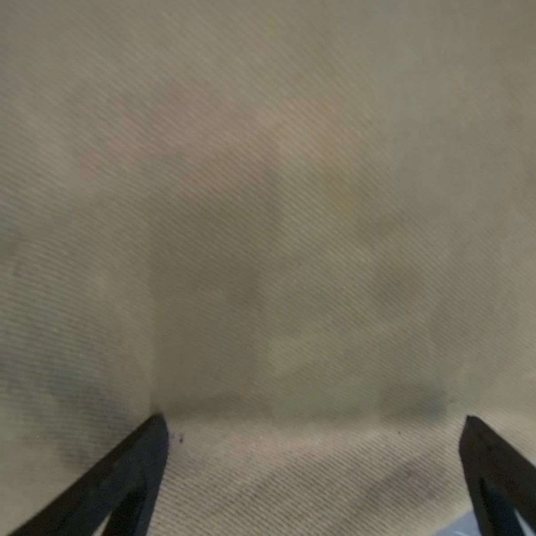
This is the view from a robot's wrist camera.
1. Depth of the cloth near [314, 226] from the viewer? Report lengths in m.
0.094
2. How should I move — left/right, up/down — so the gripper aims at the cloth? Report lengths in m.
left 0.001, up 0.055
